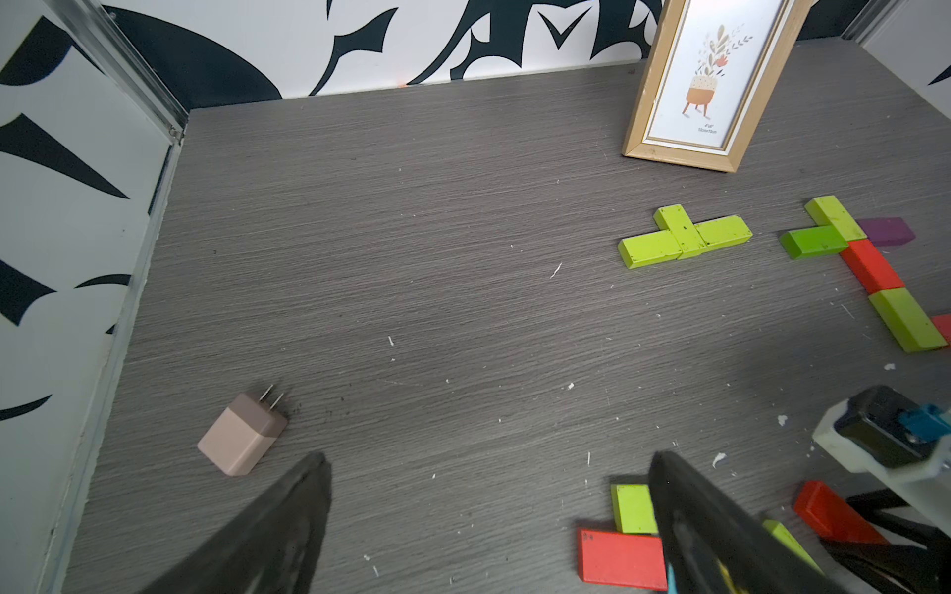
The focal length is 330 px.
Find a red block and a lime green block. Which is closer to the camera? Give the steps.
Red block: at (823, 510), depth ≈ 25.3 cm
Lime green block: at (827, 211), depth ≈ 38.5 cm
Compare the depths: 25.3 < 38.5
Closer: red block
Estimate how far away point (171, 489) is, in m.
0.27
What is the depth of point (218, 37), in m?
0.43
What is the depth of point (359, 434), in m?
0.28
